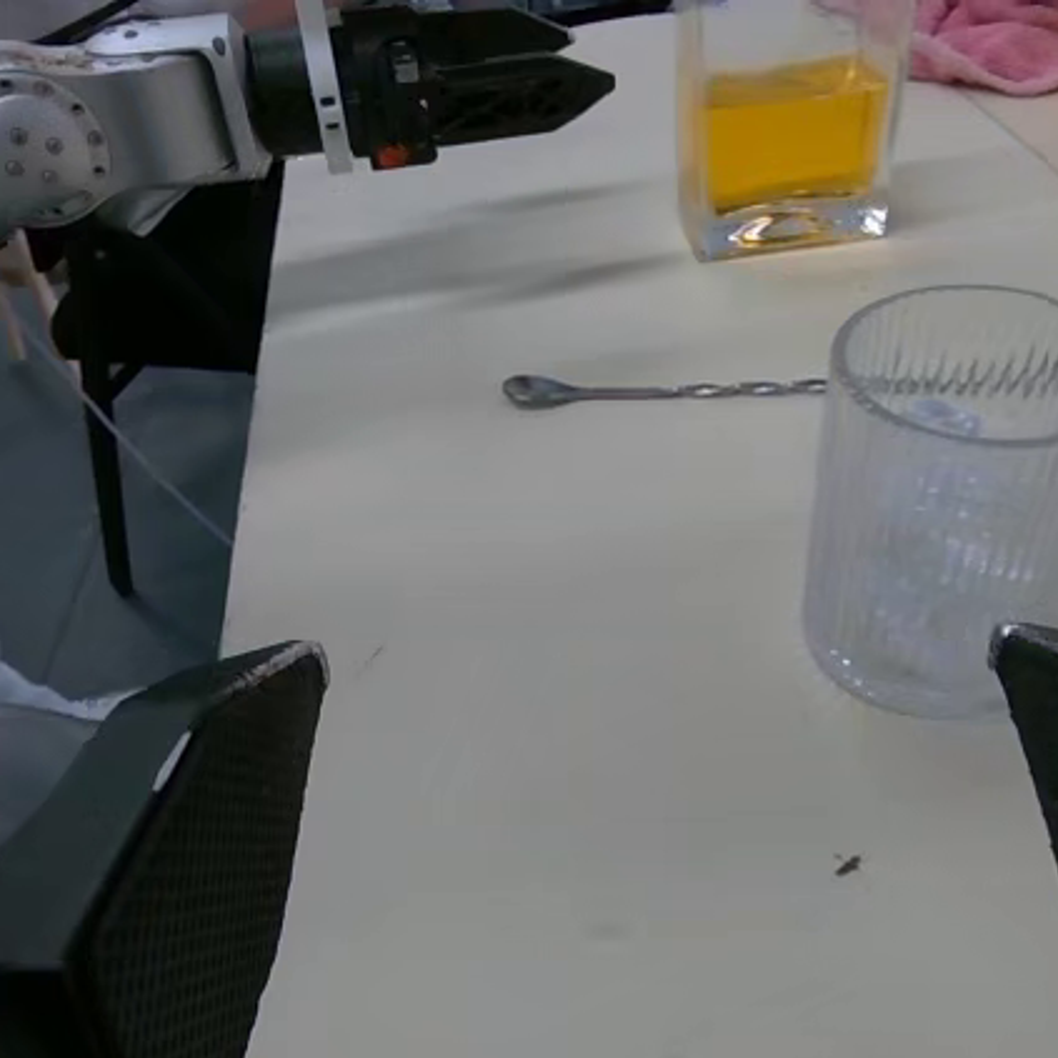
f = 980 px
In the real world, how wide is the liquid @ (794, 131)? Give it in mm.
54 millimetres

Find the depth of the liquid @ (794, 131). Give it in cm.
41.4 centimetres

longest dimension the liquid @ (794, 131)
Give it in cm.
7.9 centimetres

